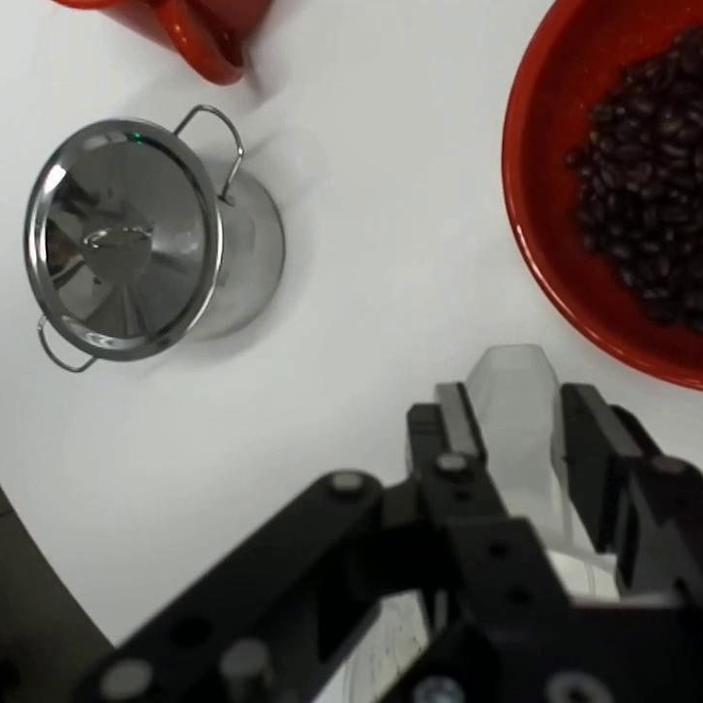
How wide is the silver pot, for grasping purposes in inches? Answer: 4.3
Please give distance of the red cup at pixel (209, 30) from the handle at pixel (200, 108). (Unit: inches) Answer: 2.3
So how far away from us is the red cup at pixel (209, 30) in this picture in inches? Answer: 11.8
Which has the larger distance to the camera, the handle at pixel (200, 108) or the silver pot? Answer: handle
